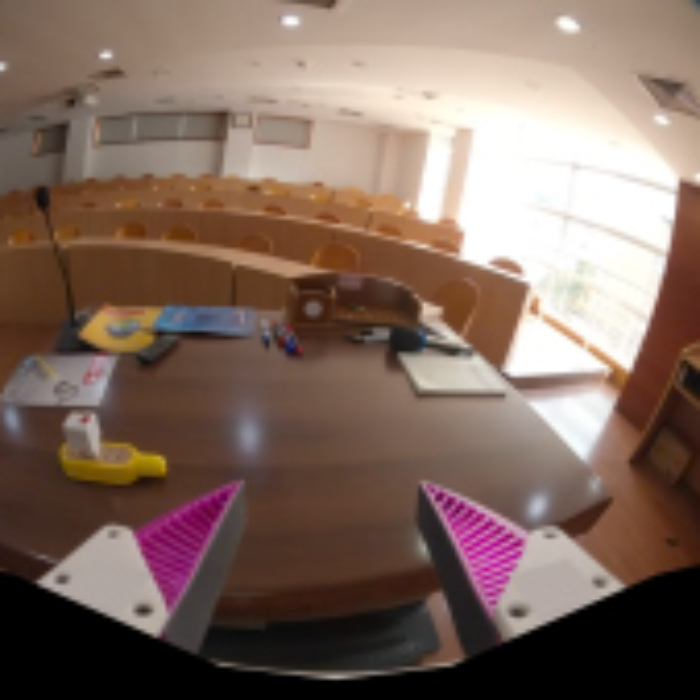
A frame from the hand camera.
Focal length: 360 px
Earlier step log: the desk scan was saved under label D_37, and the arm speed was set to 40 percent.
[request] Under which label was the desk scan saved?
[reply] The desk scan was saved under label D_37.
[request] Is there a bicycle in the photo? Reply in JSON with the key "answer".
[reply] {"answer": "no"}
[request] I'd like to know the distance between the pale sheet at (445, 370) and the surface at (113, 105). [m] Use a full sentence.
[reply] Measured point to point, the pale sheet at (445, 370) and the surface at (113, 105) are 6.34 metres apart.
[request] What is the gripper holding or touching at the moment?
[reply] The gripper is open and isn't holding anything.
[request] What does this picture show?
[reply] A gripper with pink-ribbed fingers is in front of a brown desk with papers, pens and a yellow object on it, in a lecture hall with rows of seats and a large bright window.
